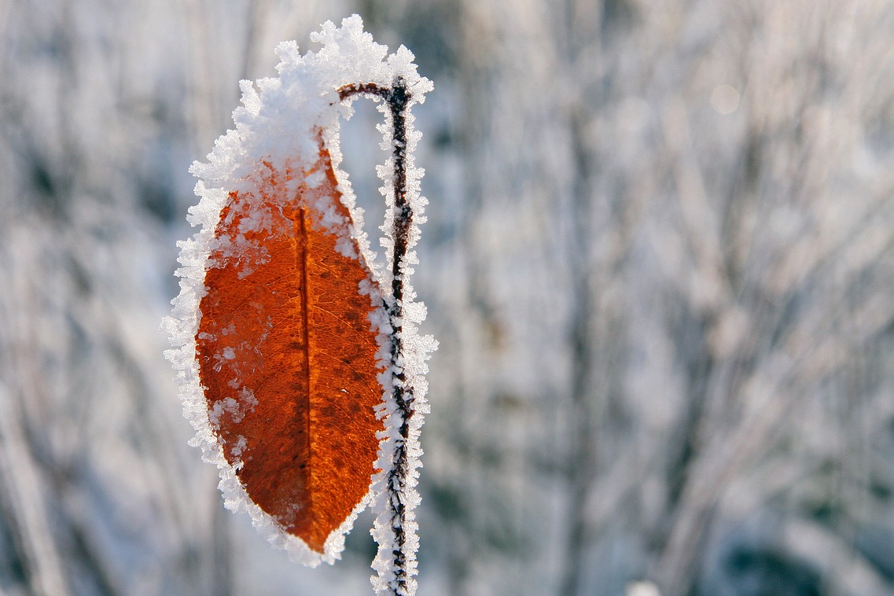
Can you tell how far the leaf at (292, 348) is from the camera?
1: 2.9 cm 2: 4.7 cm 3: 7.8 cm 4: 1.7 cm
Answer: 3
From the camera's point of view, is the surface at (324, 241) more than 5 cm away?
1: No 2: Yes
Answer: 2
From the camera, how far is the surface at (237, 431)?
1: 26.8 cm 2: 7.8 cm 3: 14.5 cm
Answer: 2
